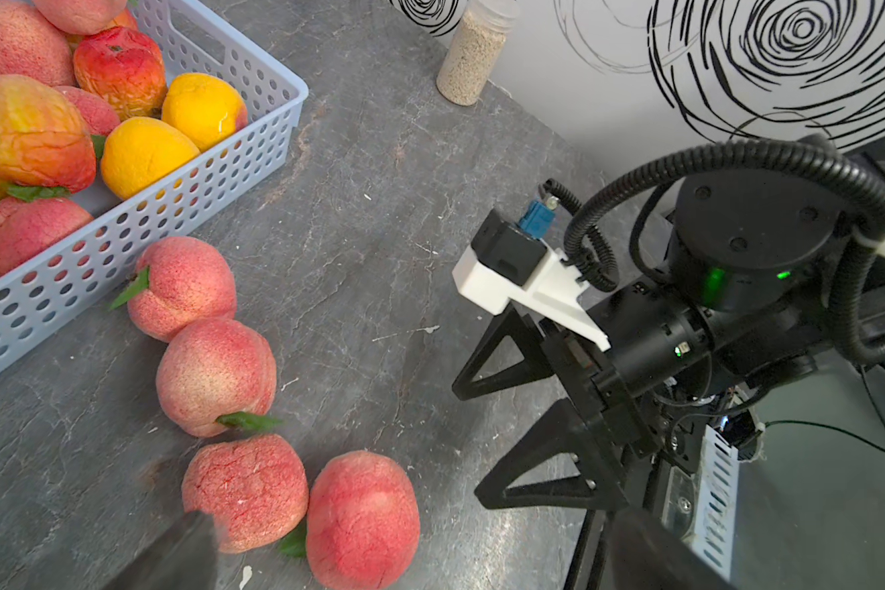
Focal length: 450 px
From the camera's view, to catch the orange peach @ <34, 144> before it topples sideways into the pink peach @ <217, 371>, put the support on its right or left side?
Right.
After mirroring the image horizontally, which of the two has the larger x coordinate, the orange peach @ <34, 144> or the pink peach @ <217, 371>?
The orange peach.
